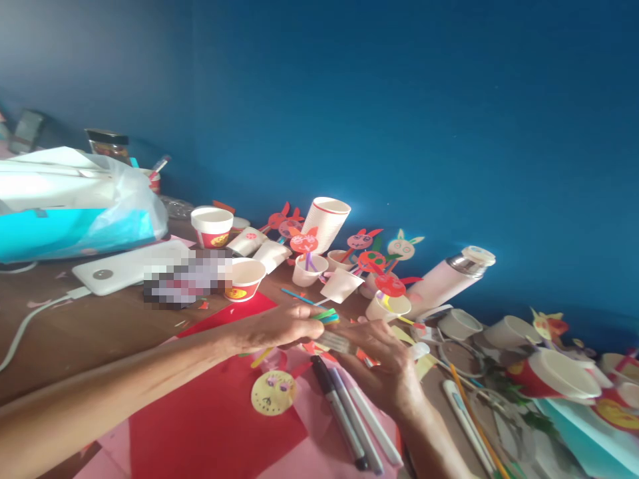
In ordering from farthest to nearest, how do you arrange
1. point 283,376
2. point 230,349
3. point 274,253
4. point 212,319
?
point 274,253
point 212,319
point 283,376
point 230,349

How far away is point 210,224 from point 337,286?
30.0 centimetres

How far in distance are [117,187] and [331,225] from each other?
0.372 metres

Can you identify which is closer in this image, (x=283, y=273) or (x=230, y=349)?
(x=230, y=349)

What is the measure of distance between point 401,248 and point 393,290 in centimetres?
12.0

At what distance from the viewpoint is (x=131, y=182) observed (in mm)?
363

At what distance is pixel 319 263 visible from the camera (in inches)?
17.33

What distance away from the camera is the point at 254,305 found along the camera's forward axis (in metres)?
0.380

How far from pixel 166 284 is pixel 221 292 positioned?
0.085 meters

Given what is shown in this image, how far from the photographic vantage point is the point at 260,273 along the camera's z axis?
1.197ft

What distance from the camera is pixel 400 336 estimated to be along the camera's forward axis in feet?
1.300

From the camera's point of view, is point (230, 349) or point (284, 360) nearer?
point (230, 349)

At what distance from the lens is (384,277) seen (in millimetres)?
354

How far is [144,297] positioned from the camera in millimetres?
329

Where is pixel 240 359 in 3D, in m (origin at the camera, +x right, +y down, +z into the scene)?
(-0.109, 0.219, 0.291)

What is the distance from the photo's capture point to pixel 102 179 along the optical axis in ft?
1.211

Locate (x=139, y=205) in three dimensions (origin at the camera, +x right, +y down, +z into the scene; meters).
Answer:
(-0.320, -0.081, 0.382)

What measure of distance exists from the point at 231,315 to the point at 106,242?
0.269 meters

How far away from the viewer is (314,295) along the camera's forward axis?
43.3 cm

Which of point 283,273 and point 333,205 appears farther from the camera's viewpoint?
point 283,273

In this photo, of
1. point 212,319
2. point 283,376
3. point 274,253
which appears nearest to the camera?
point 283,376

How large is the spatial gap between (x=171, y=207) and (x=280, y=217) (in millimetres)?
266

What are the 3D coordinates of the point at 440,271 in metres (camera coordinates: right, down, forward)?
(0.214, 0.074, 0.360)
